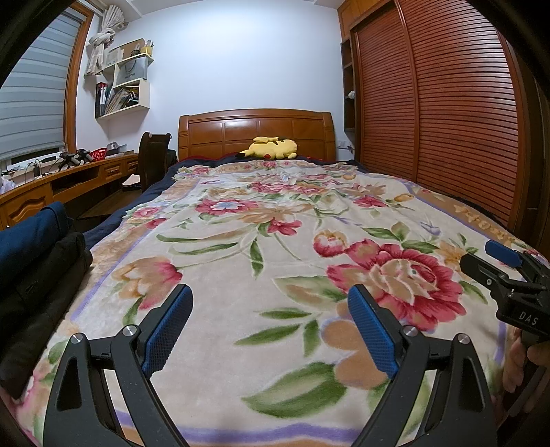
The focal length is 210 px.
Input: Less than 8.4 ft between the lens and the spot at [322, 61]?
1: Yes
2: No
Output: 1
Input: How distant is the spot at [272, 141] from the spot at [161, 227]?
1: 18 ft
2: 11 ft
3: 4 ft
4: 7 ft
Output: 3
Input: What is the distance between the camera and the spot at [189, 152]?
1: 3 ft
2: 9 ft
3: 5 ft
Output: 3
